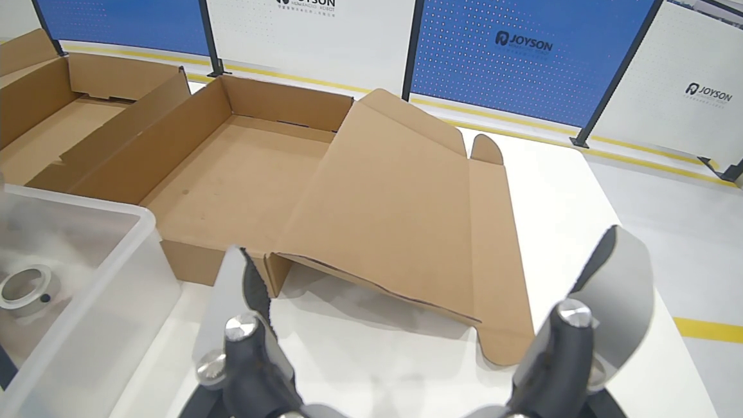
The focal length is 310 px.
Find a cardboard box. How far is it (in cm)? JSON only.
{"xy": [384, 202], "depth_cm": 34.9}
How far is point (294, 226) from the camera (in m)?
0.280
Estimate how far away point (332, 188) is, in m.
0.330
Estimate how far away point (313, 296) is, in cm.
31.0
